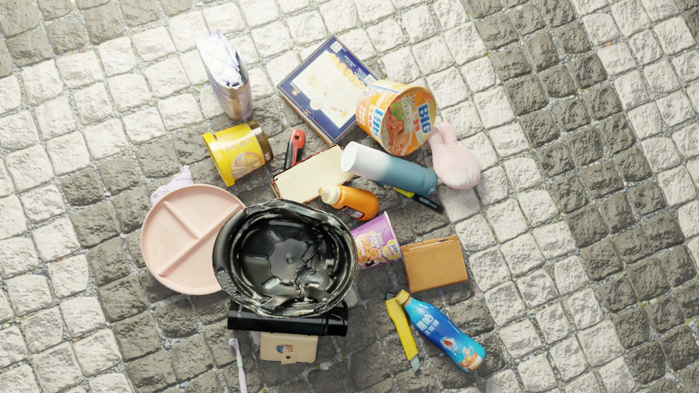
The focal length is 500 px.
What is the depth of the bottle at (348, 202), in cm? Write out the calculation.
Opposite edges: (320, 187), (376, 215)
True span ≈ 13.1 cm
Span in pixels = √((376 − 320)² + (215 − 187)²) = 63 px
Depth = focal length × true span / span in pixels = 500 × 13.1 / 63 = 104.0 cm
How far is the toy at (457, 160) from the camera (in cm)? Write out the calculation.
Opposite edges: (432, 128), (474, 186)
True span ≈ 15.6 cm
Span in pixels = √((474 − 432)² + (186 − 128)²) = 72 px
Depth = focal length × true span / span in pixels = 500 × 15.6 / 72 = 108.3 cm
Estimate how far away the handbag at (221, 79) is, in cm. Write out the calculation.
Opposite edges: (209, 34), (246, 119)
True span ≈ 18.9 cm
Span in pixels = √((246 − 209)² + (119 − 34)²) = 93 px
Depth = focal length × true span / span in pixels = 500 × 18.9 / 93 = 101.6 cm
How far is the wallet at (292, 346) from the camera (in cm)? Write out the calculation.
Opposite edges: (260, 347), (316, 351)
True span ≈ 11.6 cm
Span in pixels = √((316 − 260)² + (351 − 347)²) = 56 px
Depth = focal length × true span / span in pixels = 500 × 11.6 / 56 = 103.6 cm
